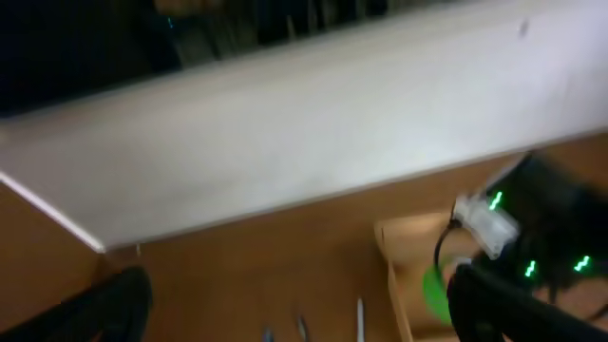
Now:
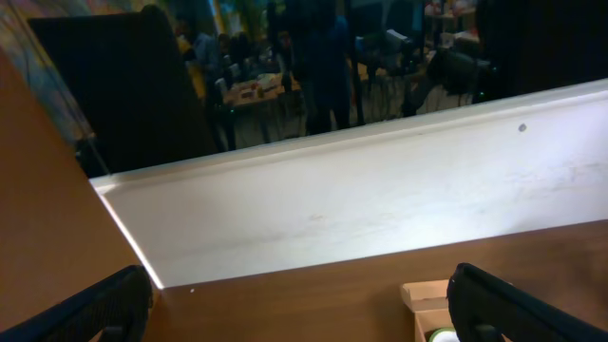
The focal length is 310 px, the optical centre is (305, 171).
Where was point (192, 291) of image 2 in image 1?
[138, 250]
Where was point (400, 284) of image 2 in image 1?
[373, 222]
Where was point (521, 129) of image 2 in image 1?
[520, 32]
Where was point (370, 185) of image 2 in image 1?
[335, 113]
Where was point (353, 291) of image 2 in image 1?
[321, 233]
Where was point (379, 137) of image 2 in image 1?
[344, 50]
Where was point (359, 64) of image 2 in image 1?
out of view
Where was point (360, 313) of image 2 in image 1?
[329, 258]
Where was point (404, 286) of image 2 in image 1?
[377, 225]
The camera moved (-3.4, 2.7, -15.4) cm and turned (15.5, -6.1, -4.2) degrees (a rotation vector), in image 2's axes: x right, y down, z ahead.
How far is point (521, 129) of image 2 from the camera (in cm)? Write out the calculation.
In image 1: (520, 32)
Lens distortion: small
Corrected for the turn = (520, 32) rotated by (-15.5, 6.1, 4.2) degrees = (561, 134)
Disparity in x = 561 − 521 = 40 px
Pixels from centre = 561 − 305 = 256 px
Depth = (focal length × move right − pixels from centre × move ahead) ÷ disparity = (310 × (-3.4) − 256 × (-15.4)) ÷ 40 = (-1054 − (-3942.4)) ÷ 40 = 2888.4 ÷ 40 = 72.2 cm
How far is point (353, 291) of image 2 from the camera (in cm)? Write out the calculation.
In image 1: (321, 233)
Lens distortion: small
Corrected for the turn = (321, 233) rotated by (-15.5, 6.1, 4.2) degrees = (349, 331)
Disparity in y = 331 − 291 = 40 px
Pixels from centre = 331 − 171 = 160 px
Depth = (focal length × move down − pixels from centre × move ahead) ÷ disparity = (310 × 2.7 − 160 × (-15.4)) ÷ 40 = (837 − (-2464)) ÷ 40 = 3301 ÷ 40 = 82.5 cm
